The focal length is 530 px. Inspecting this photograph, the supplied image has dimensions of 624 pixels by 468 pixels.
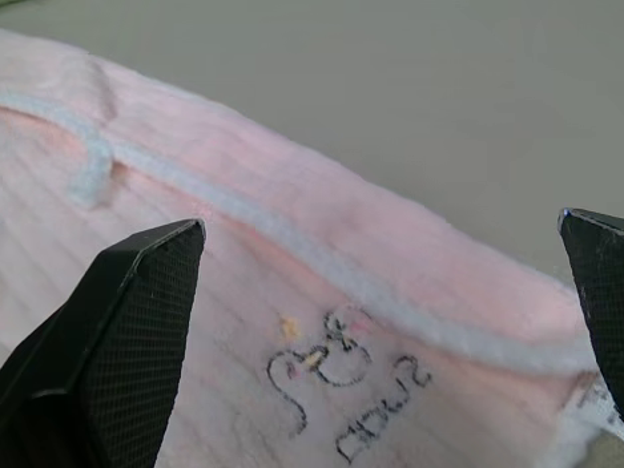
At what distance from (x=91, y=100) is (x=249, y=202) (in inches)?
5.00

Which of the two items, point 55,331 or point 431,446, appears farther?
point 431,446

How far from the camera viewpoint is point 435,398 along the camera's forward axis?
155 millimetres

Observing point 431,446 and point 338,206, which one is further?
point 338,206

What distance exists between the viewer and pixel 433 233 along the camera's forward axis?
0.203m

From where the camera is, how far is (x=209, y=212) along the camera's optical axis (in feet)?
0.718

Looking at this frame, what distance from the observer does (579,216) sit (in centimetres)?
9.7

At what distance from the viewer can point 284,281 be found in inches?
7.58

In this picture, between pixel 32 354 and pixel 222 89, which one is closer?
pixel 32 354

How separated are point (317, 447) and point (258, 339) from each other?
4.0cm

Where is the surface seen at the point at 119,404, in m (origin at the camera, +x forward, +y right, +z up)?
(0.068, -0.024, -0.021)

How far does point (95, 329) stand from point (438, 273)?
0.142m

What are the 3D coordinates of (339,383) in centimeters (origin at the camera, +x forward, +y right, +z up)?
(16.3, 0.9, -4.5)

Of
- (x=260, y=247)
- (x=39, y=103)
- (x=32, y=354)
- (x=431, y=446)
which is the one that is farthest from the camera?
(x=39, y=103)

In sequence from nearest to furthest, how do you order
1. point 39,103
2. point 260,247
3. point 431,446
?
point 431,446 < point 260,247 < point 39,103

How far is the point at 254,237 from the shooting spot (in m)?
0.208

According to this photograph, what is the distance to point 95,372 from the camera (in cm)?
6.3

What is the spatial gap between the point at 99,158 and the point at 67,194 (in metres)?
0.024

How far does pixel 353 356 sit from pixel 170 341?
92 millimetres

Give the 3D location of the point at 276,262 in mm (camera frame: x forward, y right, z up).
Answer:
(199, -13, -10)

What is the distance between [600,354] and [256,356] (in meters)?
0.108

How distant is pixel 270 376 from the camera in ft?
0.551

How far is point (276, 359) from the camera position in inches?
6.76
